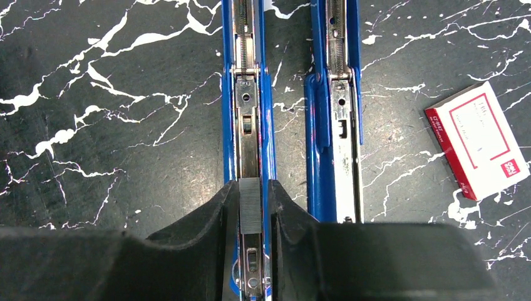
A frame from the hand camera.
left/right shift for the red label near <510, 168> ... right by 16.8 cm
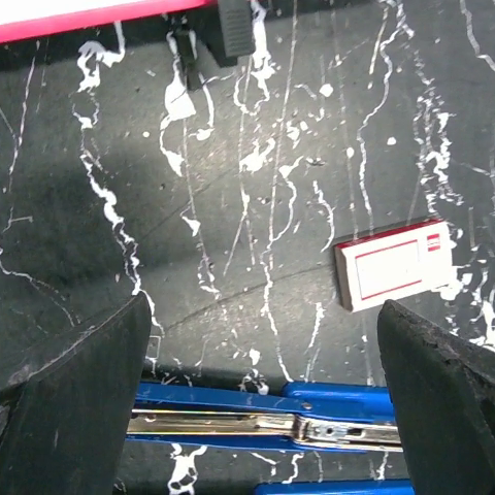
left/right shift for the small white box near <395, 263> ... right by 7.6 cm
